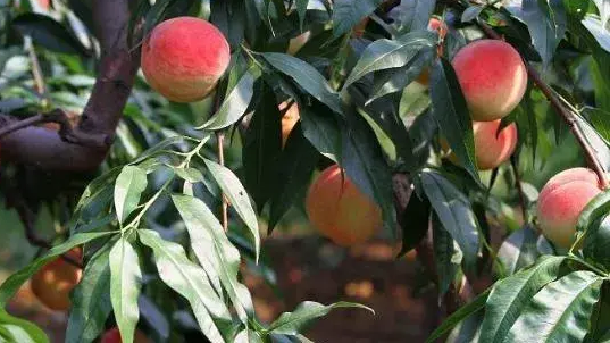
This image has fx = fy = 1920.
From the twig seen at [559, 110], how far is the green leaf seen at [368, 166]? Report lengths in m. approximately 0.17 meters
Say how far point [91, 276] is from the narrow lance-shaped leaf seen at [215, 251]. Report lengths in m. approximately 0.10 meters
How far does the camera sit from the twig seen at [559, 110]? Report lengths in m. approximately 1.63 meters
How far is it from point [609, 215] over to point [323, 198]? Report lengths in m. approximately 0.40 meters
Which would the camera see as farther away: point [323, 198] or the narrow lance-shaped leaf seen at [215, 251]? point [323, 198]
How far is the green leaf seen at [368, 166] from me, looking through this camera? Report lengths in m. approximately 1.61 meters
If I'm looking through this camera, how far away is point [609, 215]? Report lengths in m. approximately 1.46 meters
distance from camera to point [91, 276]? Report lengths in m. approximately 1.39 meters
